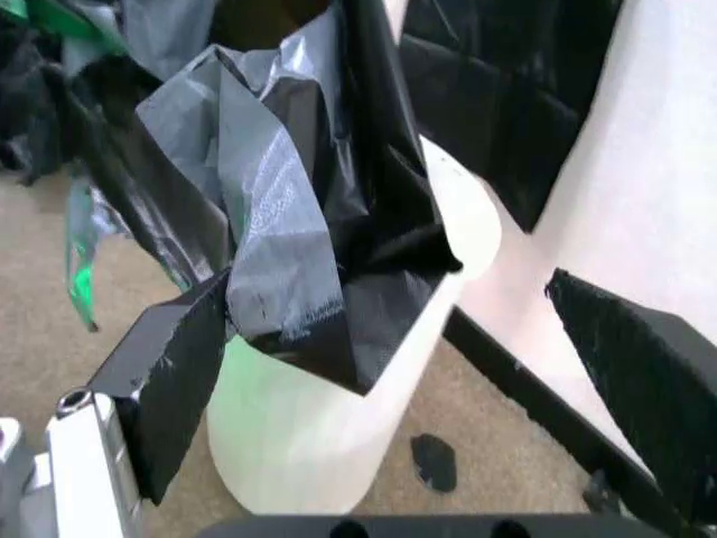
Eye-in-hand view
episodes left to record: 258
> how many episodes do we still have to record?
258 episodes
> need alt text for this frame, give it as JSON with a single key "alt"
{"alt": "Robot gripper with dark fingers by crumpled black plastic and a white rounded object on a tan floor"}
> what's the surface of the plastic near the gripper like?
crinkled and shiny
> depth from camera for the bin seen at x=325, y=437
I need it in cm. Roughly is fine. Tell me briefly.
Around 29 cm.
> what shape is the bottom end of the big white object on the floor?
rounded
